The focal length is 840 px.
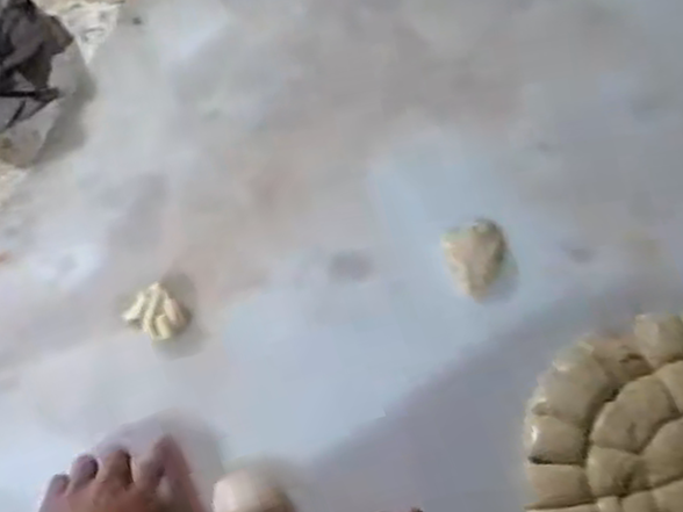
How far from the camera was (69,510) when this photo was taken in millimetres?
585

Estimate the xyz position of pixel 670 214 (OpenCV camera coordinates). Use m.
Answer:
(0.383, -0.048, 1.011)

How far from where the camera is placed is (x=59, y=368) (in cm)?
72.0

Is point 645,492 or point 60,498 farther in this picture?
point 645,492

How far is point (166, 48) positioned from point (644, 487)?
1.997 feet

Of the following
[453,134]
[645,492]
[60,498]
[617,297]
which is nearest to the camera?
[60,498]

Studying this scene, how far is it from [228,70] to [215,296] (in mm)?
257

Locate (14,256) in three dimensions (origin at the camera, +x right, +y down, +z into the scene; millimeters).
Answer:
(-299, 0, 752)

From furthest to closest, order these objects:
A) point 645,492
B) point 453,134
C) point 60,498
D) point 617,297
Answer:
1. point 453,134
2. point 617,297
3. point 645,492
4. point 60,498

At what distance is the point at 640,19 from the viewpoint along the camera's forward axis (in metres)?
1.03

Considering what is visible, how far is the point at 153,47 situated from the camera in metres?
0.86

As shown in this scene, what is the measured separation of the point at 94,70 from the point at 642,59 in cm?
62.8

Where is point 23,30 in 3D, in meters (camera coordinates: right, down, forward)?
(-0.306, -0.216, 0.800)

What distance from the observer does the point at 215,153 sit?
81.4 cm

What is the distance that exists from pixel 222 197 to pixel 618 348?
380 mm

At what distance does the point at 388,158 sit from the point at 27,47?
37.0 centimetres

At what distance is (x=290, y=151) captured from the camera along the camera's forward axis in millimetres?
828

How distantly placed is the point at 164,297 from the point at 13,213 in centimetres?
17.6

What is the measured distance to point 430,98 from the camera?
854 millimetres

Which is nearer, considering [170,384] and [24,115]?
[170,384]

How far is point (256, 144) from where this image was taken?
2.710 ft

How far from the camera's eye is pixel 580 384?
2.381ft
